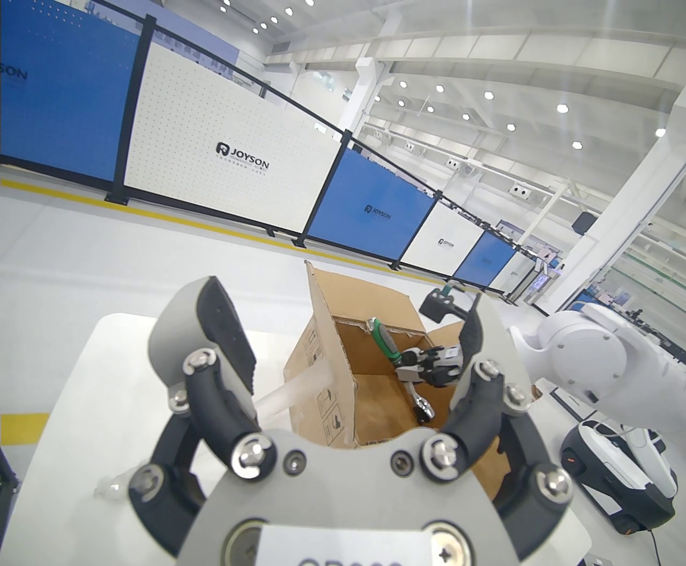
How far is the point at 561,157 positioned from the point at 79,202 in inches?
396.88

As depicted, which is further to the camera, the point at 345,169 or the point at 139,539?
the point at 345,169

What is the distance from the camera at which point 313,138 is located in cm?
211.9

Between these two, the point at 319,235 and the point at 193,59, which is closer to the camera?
the point at 193,59

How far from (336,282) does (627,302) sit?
31.466 ft

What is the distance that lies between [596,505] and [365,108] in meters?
9.84

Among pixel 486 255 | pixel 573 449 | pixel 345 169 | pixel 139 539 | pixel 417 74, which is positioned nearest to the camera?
pixel 139 539

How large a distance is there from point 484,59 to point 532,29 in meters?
1.30

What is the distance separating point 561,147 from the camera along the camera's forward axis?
6.98m

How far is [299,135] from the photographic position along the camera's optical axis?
2064 mm

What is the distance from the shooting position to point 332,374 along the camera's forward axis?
32.8cm

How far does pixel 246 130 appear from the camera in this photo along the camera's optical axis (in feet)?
6.18

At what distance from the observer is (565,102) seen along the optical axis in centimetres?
618.3

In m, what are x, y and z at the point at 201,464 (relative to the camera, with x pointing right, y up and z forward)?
(-0.200, -0.246, 0.333)

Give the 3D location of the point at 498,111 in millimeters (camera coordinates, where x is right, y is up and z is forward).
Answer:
(4723, 5447, 7778)

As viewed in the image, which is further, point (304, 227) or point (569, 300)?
point (569, 300)

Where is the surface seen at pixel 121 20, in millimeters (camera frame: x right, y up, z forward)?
(-1275, 1473, 1244)

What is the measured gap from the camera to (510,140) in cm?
794.7

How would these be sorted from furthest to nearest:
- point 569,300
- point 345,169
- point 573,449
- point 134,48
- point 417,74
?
point 417,74, point 569,300, point 345,169, point 573,449, point 134,48

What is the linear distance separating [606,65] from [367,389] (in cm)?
875.2

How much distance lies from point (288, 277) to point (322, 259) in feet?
2.30

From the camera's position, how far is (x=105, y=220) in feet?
5.15

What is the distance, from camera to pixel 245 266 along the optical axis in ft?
6.22
